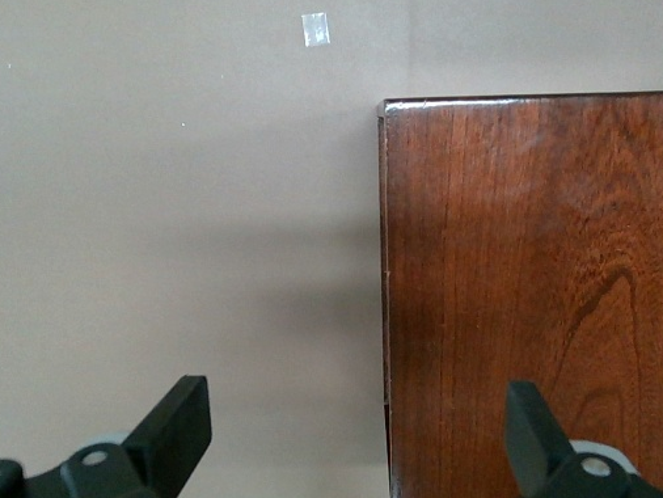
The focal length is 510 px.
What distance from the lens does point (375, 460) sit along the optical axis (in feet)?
2.016

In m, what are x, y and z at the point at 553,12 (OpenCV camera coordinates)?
(0.216, -0.230, 0.480)

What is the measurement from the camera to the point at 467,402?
14.14 inches

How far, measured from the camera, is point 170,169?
536 mm

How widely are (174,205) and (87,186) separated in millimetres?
95

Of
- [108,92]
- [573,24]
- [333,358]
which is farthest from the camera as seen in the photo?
[333,358]

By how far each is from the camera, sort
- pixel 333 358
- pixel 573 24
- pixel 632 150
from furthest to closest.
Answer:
pixel 333 358 → pixel 573 24 → pixel 632 150

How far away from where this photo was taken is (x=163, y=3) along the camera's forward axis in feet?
1.626

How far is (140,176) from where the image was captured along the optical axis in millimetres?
540

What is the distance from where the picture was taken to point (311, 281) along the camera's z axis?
1.836ft

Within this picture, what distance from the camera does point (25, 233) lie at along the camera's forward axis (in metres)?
0.563

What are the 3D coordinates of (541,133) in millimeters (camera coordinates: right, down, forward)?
(131, -72, 310)

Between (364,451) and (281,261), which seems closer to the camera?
(281,261)

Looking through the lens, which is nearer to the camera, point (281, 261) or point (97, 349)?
point (281, 261)

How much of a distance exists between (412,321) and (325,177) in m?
0.231

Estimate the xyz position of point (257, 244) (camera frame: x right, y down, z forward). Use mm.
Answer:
(-79, -5, 552)

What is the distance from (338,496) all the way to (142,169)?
45.0cm

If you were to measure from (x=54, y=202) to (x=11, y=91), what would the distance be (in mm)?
119

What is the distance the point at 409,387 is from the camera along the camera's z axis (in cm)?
35.8

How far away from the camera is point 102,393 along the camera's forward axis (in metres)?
0.608

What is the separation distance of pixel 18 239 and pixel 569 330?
556 millimetres

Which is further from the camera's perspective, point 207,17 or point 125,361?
point 125,361

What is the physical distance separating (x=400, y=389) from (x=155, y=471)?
0.263 metres
